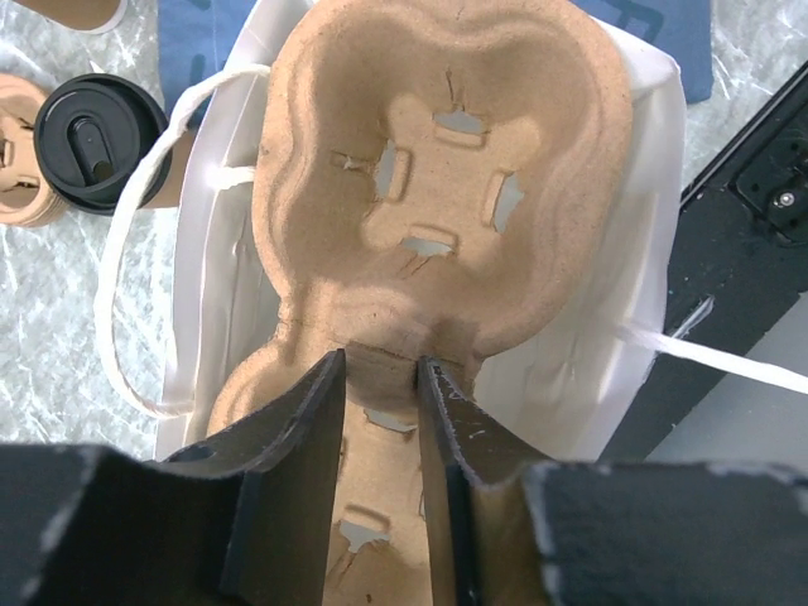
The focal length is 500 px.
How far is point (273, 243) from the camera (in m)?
0.149
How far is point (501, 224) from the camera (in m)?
0.177
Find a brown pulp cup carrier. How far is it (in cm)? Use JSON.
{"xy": [29, 202], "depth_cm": 37.0}
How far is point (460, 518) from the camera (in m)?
0.053
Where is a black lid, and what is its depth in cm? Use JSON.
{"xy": [99, 123], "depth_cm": 30.4}
